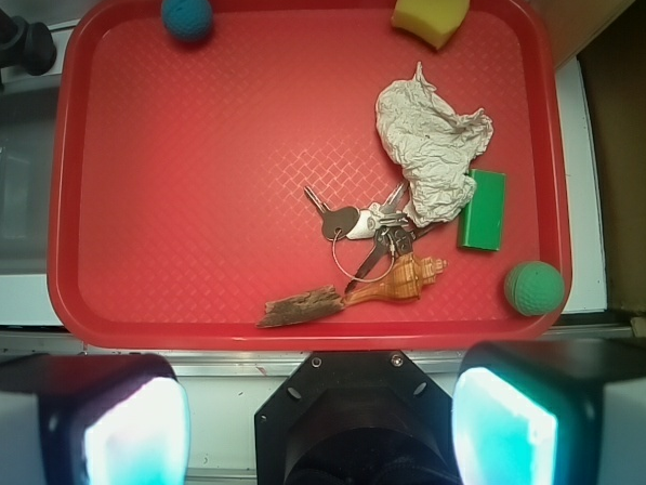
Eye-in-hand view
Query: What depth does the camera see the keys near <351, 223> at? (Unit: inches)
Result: 11.9 in
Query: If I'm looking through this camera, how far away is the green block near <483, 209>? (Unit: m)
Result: 0.295 m
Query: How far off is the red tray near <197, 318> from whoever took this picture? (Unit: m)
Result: 0.296 m
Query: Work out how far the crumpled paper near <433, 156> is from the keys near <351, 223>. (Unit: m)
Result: 0.086 m
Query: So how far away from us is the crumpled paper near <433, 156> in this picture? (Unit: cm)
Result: 29.1 cm
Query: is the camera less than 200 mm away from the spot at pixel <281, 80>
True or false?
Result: false
